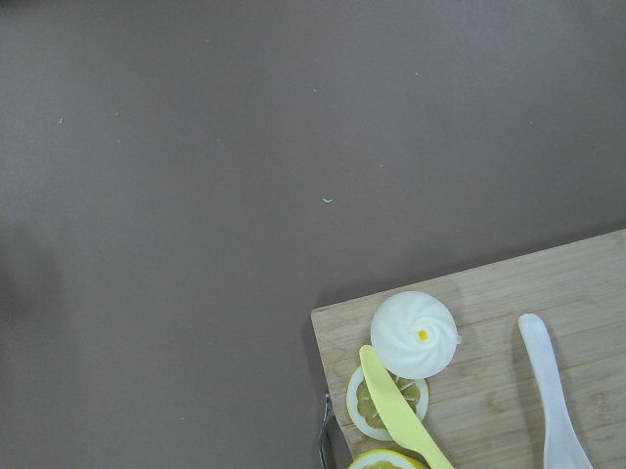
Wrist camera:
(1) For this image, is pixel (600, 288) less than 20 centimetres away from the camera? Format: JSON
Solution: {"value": false}
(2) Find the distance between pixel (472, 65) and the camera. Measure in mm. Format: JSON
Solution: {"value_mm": 379}
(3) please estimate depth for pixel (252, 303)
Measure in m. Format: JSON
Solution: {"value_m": 0.355}
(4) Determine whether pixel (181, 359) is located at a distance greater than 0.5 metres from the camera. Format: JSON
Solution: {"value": false}
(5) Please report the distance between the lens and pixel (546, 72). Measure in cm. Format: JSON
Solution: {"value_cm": 37.7}
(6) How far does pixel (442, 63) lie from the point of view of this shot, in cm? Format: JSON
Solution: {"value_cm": 38.0}
